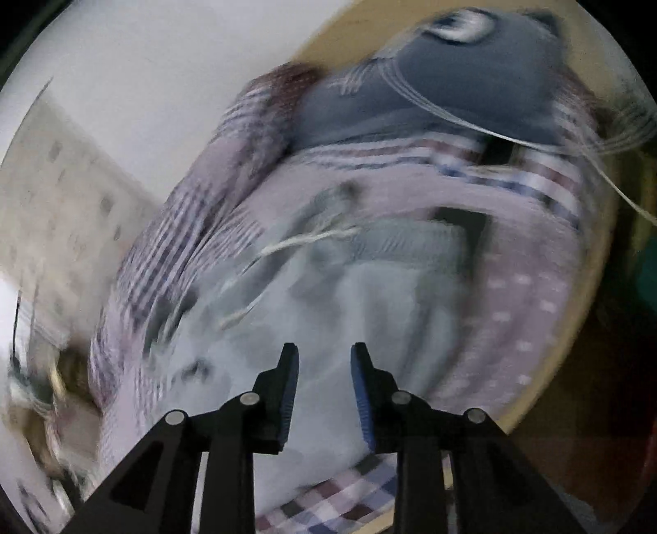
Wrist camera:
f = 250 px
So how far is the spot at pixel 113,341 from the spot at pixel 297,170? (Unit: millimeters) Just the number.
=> 1085
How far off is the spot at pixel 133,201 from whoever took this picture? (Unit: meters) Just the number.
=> 1.076
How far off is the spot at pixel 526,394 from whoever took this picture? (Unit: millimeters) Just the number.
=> 133
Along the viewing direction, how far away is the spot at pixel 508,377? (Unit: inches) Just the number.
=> 5.9
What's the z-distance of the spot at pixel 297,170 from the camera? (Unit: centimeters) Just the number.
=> 79.9
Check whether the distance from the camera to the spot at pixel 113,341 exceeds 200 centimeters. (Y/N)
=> N
